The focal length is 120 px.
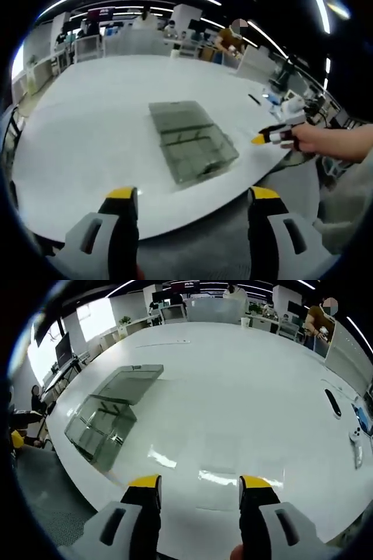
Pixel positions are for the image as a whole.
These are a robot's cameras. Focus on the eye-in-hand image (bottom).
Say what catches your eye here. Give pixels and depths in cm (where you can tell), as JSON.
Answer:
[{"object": "white table", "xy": [232, 396], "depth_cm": 22.7}, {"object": "window", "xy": [93, 327]}]

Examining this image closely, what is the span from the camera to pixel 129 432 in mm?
196

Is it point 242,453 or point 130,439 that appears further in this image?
point 130,439

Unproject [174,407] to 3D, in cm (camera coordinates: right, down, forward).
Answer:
(-4.0, -2.5, 22.0)

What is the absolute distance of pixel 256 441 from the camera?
0.172 m

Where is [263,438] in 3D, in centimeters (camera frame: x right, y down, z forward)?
(10.7, 2.6, 17.3)

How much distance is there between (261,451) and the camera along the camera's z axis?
0.162 metres

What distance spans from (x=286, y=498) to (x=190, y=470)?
14.8 centimetres

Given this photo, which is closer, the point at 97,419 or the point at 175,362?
the point at 97,419

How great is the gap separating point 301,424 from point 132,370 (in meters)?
0.410

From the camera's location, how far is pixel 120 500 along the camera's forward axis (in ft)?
0.417

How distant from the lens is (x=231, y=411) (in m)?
0.207

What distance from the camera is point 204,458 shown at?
0.164 meters

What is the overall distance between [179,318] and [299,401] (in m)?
2.266

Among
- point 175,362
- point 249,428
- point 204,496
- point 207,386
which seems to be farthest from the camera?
point 175,362

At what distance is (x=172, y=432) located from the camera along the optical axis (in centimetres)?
19.1

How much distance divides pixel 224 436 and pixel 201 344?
39.0 centimetres

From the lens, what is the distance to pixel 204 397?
0.756ft
